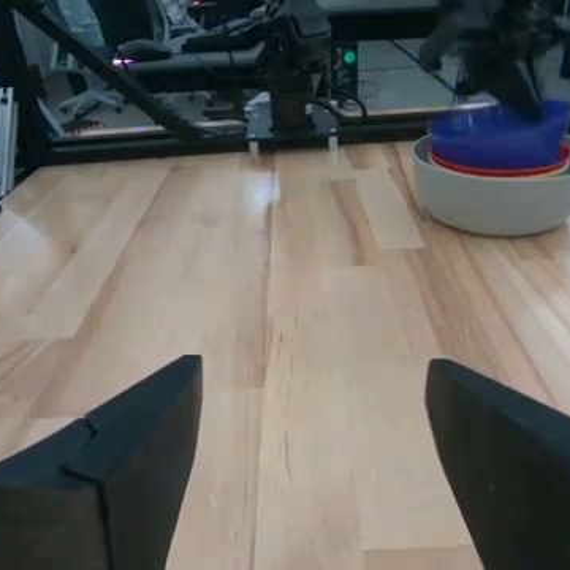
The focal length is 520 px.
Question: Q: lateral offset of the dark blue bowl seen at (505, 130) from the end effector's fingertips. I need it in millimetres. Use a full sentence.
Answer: To be in line with the dark blue bowl seen at (505, 130), the fingertips should slide 181 millimetres to the right.

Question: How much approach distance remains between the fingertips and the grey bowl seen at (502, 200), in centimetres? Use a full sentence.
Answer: Along the gripper's pointing direction, the grey bowl seen at (502, 200) lies ahead of the fingertips by 32.5 centimetres.

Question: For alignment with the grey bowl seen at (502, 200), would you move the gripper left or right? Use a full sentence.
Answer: From the hand's current position, the grey bowl seen at (502, 200) is to the right.

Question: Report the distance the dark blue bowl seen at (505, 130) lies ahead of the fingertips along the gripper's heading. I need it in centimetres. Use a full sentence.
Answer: In the gripper's forward direction, the gap from the tips to the dark blue bowl seen at (505, 130) measures 35.3 centimetres.

